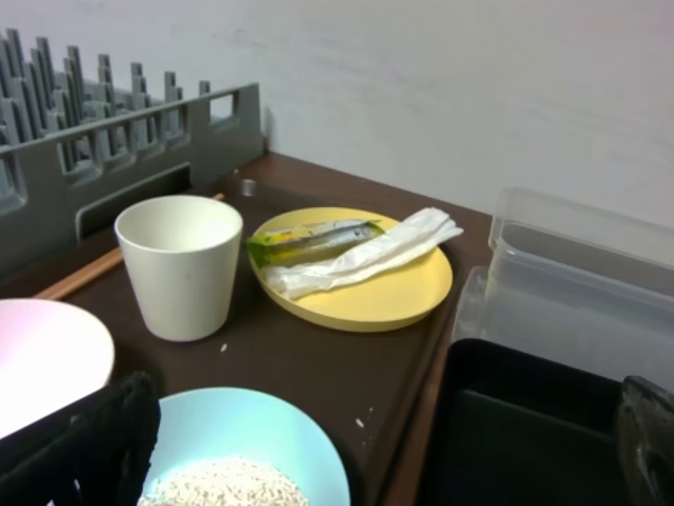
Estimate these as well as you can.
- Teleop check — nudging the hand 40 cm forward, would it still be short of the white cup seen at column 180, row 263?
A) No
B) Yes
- A) No
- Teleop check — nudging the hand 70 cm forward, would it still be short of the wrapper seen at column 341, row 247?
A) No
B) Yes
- A) No
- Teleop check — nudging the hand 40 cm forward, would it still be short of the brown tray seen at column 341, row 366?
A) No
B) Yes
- A) No
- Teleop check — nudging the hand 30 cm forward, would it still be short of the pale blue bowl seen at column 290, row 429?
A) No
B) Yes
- A) No
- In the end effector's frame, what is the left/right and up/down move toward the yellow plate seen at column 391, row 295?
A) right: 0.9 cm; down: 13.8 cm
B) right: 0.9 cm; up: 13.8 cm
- A) right: 0.9 cm; down: 13.8 cm
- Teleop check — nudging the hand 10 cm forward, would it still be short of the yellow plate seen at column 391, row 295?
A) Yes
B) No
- A) Yes
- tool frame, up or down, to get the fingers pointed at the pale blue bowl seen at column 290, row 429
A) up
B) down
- B) down
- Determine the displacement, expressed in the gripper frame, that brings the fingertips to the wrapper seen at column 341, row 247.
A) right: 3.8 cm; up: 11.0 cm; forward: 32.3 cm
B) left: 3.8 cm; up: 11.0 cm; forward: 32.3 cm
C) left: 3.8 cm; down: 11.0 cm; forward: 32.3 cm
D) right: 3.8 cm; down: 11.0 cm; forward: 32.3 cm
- C) left: 3.8 cm; down: 11.0 cm; forward: 32.3 cm
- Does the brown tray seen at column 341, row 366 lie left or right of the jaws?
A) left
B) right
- A) left
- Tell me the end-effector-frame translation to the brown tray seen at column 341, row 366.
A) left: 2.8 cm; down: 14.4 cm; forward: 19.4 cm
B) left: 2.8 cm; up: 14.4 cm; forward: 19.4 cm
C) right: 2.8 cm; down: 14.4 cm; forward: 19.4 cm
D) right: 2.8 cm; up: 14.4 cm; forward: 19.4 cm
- A) left: 2.8 cm; down: 14.4 cm; forward: 19.4 cm
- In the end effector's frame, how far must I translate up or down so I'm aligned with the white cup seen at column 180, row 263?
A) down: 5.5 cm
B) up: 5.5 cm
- A) down: 5.5 cm
